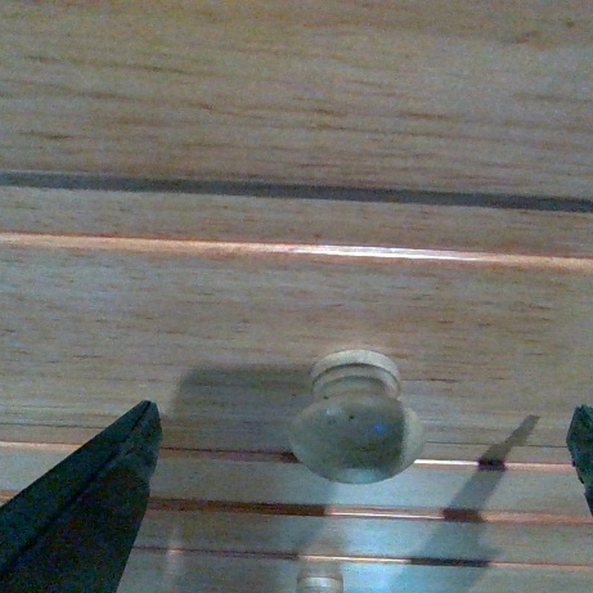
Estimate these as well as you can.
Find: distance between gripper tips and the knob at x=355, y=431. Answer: 0.6 inches
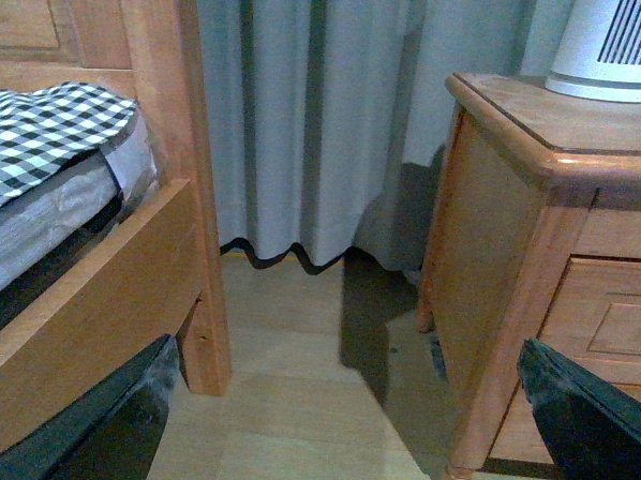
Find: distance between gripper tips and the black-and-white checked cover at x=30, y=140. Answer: 13.7 inches
